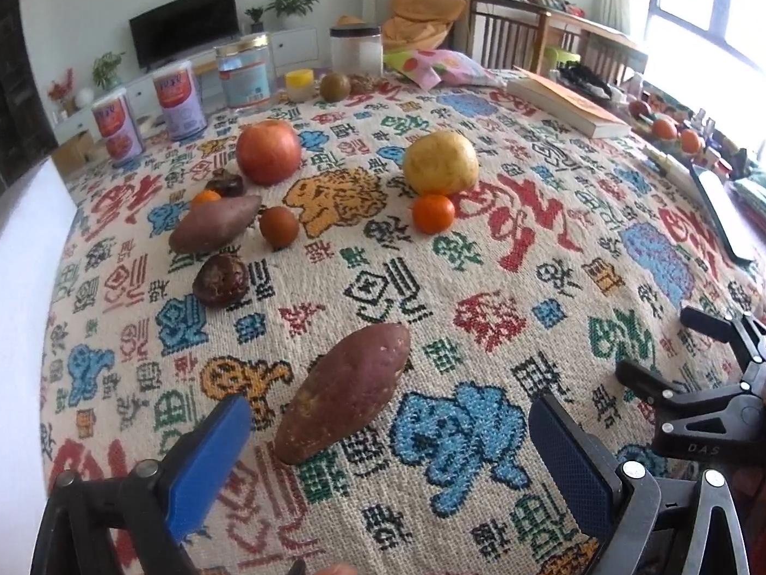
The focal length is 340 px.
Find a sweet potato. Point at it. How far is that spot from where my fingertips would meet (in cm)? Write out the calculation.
Where the fingertips would meet: at (387, 388), depth ≈ 13.1 cm
Sweet potato: at (351, 384), depth ≈ 15.0 cm
Forward = object depth − fingertip depth = 15.0 − 13.1 = 1.9 cm
Right of the fingertips ≈ -1.6 cm
Down from the fingertips ≈ 0.3 cm
Distance = √(forward² + right² + down²) = √(1.9² + (-1.6)² + 0.3²) = 2.5 cm
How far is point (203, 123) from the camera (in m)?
0.41
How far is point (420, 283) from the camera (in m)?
0.23
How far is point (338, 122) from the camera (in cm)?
39.6
